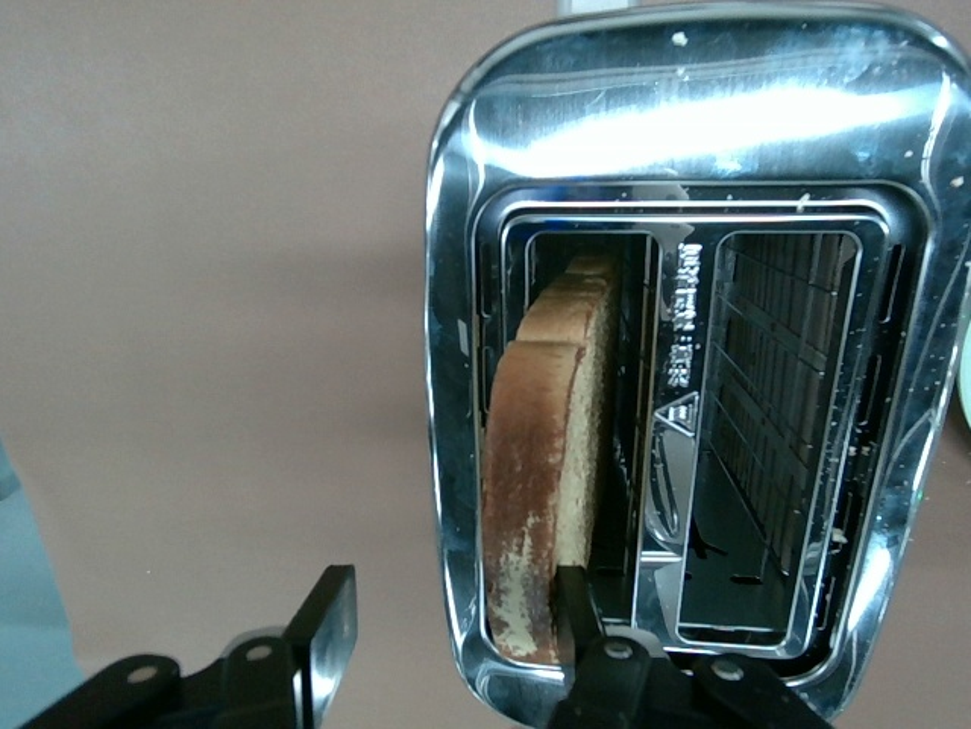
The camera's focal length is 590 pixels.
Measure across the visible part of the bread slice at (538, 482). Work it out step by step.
Actual span ≈ 11.4 cm
Edges: (518, 659), (562, 274)
Apparent span = sqrt((562 - 518)^2 + (659 - 274)^2) = 388 px
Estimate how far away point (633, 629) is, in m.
0.201
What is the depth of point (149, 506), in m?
0.441
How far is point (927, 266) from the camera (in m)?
0.153
